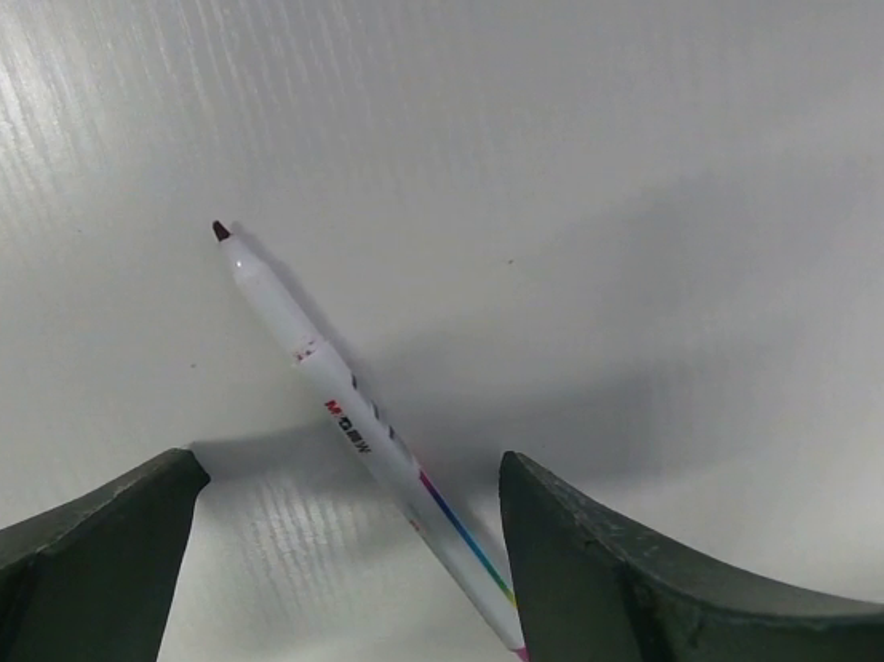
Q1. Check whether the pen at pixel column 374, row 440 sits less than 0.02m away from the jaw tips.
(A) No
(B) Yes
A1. B

